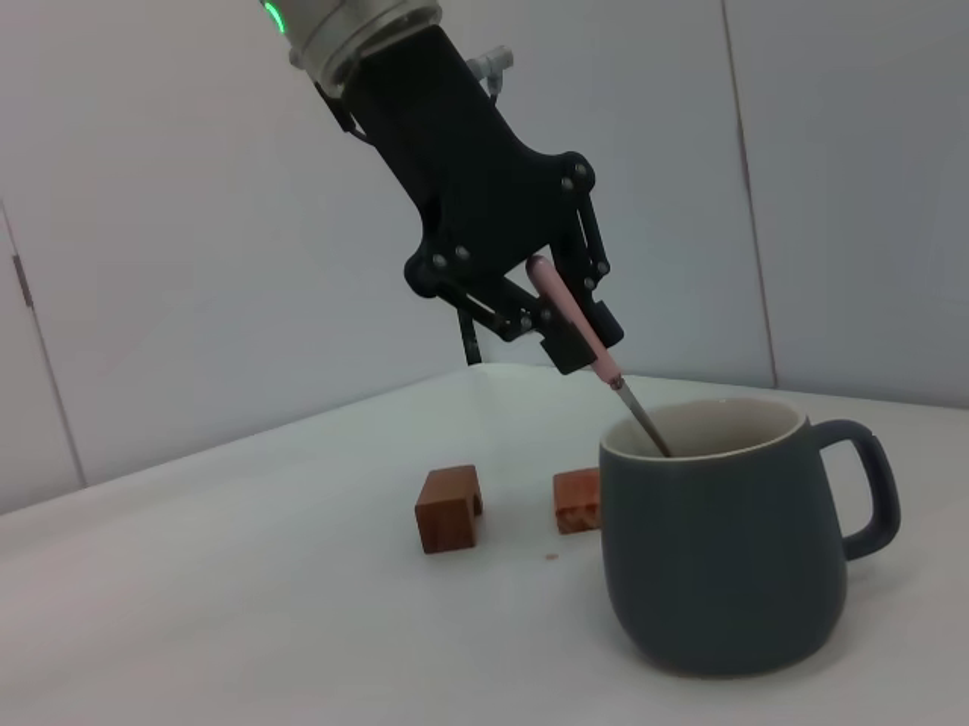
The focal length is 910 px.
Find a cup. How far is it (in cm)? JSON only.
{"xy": [725, 561], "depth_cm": 33.3}
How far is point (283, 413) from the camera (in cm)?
91.2
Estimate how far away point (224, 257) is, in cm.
86.8
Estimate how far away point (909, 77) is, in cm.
55.2
